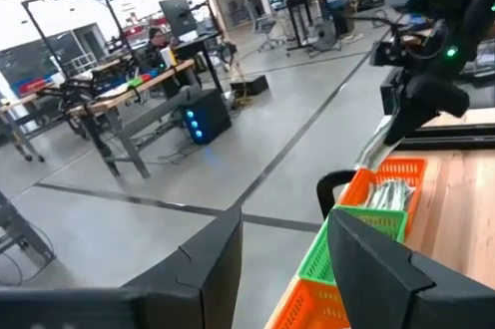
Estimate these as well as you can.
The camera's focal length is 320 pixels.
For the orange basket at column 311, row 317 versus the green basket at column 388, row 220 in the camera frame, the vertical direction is down.
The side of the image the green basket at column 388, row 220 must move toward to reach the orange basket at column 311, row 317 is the left.
